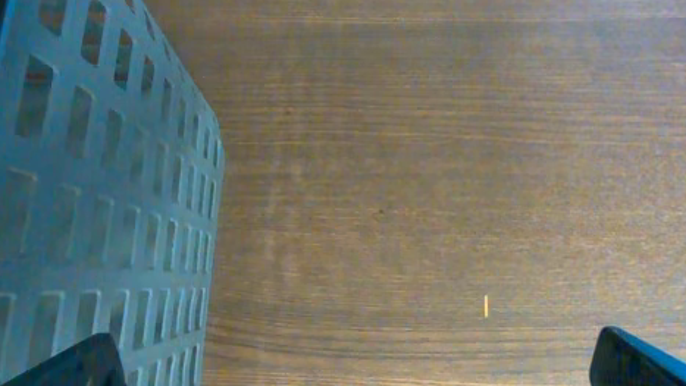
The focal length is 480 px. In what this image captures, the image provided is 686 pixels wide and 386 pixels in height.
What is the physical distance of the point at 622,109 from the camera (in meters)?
0.36

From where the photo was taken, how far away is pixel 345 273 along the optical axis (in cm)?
36.0

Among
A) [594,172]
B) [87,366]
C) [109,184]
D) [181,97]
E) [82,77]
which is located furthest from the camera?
[594,172]

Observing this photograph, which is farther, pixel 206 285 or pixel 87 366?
pixel 206 285

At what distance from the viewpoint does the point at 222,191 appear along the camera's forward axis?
0.38 m

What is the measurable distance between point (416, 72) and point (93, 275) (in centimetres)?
28.5

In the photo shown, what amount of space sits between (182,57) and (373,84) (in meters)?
0.17

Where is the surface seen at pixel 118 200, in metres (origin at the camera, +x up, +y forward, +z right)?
(-0.003, 0.204, -0.094)

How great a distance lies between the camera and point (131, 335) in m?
0.22

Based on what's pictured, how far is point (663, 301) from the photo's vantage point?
0.33 m

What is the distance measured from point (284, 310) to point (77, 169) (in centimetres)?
21.7

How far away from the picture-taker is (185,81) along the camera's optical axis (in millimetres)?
285

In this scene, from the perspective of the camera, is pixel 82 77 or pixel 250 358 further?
pixel 250 358

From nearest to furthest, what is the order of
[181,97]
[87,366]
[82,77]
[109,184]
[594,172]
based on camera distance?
[87,366] → [82,77] → [109,184] → [181,97] → [594,172]

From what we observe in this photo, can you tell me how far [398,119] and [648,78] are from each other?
0.20 meters

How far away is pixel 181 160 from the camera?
0.28m

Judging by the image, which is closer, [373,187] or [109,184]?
[109,184]

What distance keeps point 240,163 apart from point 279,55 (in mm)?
98

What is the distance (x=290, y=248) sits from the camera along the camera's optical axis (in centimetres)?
36.9

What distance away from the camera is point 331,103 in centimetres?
38.9

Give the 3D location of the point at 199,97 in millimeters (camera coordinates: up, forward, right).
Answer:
(61, 308, -92)

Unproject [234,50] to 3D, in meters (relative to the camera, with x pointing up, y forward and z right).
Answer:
(0.121, 0.409, -0.092)

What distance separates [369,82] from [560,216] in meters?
0.18
